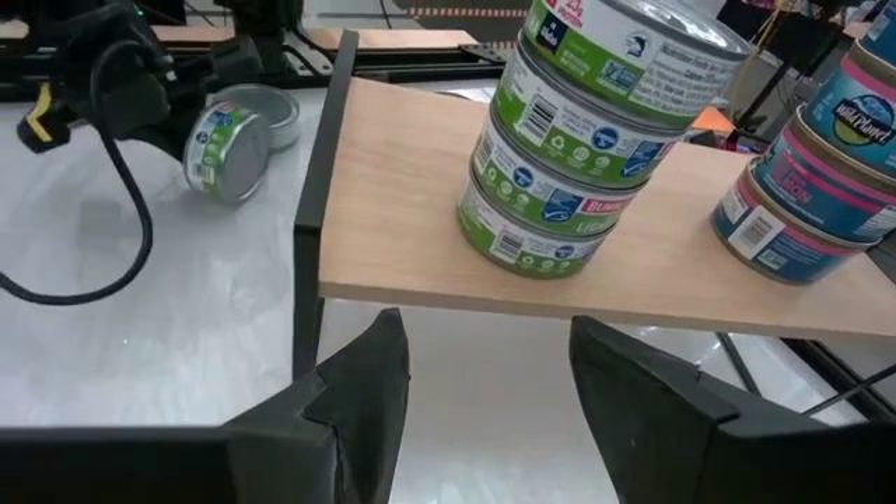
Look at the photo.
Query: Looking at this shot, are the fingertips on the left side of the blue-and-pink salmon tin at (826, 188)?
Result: Yep.
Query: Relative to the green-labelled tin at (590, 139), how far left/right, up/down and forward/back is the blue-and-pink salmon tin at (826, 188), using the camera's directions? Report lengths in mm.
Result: Right 152 mm, down 9 mm, forward 68 mm.
